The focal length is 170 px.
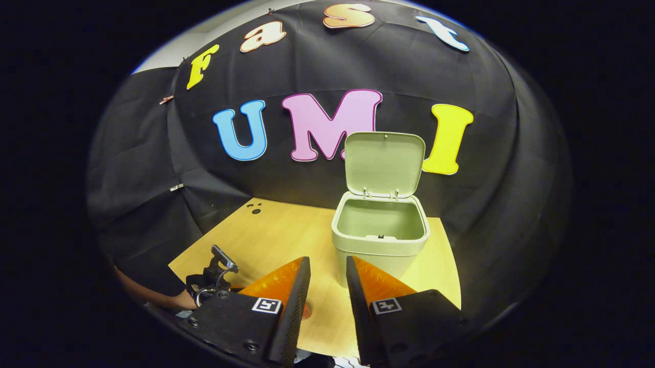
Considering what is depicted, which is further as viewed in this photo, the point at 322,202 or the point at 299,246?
the point at 322,202

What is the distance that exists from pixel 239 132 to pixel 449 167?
0.880m

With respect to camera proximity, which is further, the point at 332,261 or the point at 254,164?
the point at 254,164

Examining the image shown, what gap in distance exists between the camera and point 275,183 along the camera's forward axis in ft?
2.697

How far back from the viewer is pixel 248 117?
0.579 meters

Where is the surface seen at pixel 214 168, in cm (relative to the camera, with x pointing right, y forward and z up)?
(-69.2, 84.1, 14.5)

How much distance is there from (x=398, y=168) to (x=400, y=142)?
7.7cm

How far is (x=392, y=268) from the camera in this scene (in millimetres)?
302

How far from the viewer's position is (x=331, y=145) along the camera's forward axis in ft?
1.934

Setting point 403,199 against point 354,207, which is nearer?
point 403,199

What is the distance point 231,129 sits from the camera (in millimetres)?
625

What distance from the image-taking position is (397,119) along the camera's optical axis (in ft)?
1.517

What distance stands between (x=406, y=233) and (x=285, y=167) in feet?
1.859

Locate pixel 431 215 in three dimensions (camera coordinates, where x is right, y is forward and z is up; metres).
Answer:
(0.487, 0.670, -0.139)

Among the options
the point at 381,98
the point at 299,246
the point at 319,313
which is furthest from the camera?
the point at 299,246

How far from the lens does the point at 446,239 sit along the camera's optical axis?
1.806ft

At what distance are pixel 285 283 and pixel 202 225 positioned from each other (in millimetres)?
1196

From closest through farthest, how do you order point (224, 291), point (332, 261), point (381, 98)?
point (224, 291), point (381, 98), point (332, 261)

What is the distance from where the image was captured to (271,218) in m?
0.802

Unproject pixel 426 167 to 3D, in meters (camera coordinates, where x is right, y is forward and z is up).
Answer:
(0.358, 0.529, 0.091)

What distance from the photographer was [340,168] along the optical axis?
0.649 metres

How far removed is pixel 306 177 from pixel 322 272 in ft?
1.478

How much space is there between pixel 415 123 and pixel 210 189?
46.19 inches
